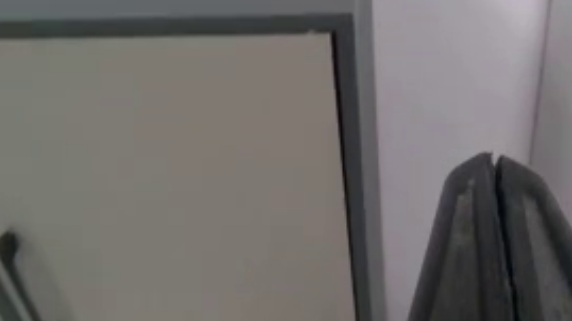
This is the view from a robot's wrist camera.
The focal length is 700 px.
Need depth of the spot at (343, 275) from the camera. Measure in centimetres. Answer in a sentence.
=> Looking through the camera, the spot at (343, 275) is about 50.5 centimeters away.
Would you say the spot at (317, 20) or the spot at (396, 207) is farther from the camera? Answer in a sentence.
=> Of the spot at (317, 20) and the spot at (396, 207), the more distant from the viewpoint is the spot at (396, 207).
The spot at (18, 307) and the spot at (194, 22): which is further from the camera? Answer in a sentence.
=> Of the spot at (18, 307) and the spot at (194, 22), the one farther from the camera is the spot at (18, 307).
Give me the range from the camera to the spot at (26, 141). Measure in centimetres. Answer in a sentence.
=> Seen from the camera, the spot at (26, 141) lies at a depth of 46.4 centimeters.
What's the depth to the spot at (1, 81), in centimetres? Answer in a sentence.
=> The range from the camera to the spot at (1, 81) is 44.2 centimeters.
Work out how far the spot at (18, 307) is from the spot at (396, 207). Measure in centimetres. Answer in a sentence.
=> Measured point to point, the spot at (18, 307) and the spot at (396, 207) are 43.7 centimeters apart.
